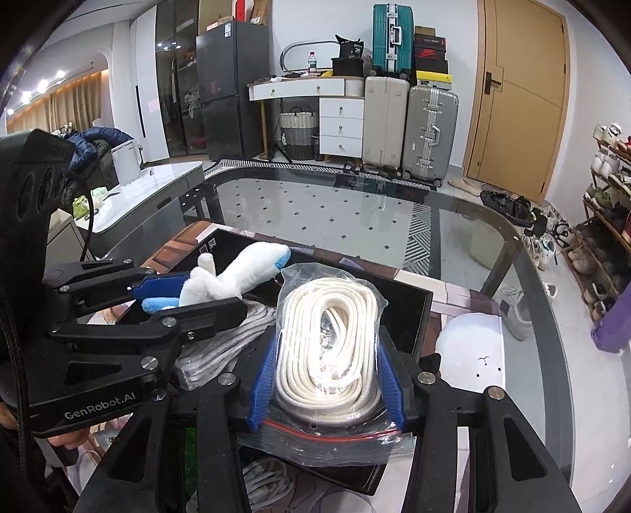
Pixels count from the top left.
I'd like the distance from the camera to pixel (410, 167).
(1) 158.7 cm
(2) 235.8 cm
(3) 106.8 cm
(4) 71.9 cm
1
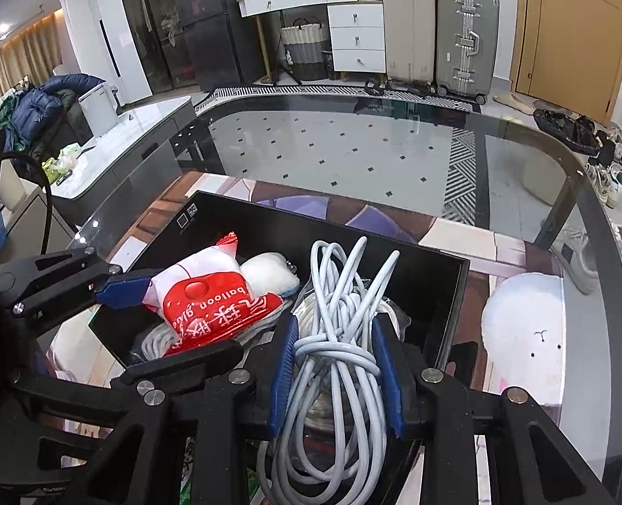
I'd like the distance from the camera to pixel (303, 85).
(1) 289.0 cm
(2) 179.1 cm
2
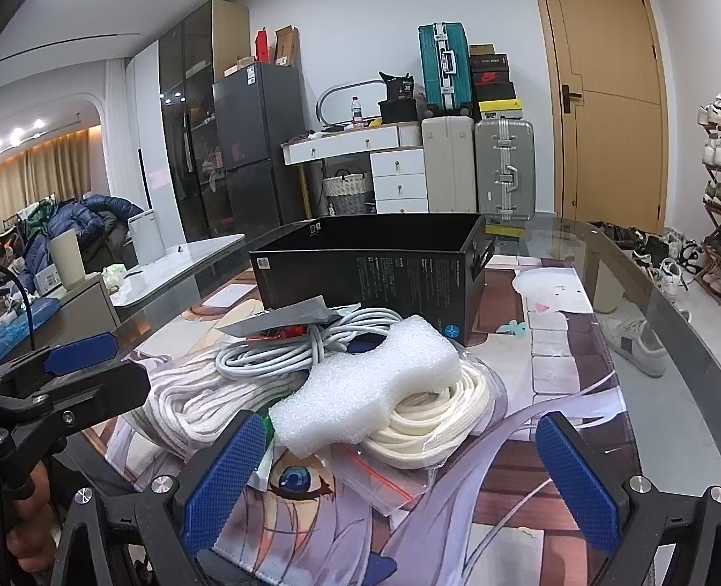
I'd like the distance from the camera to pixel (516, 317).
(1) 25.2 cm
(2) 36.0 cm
1
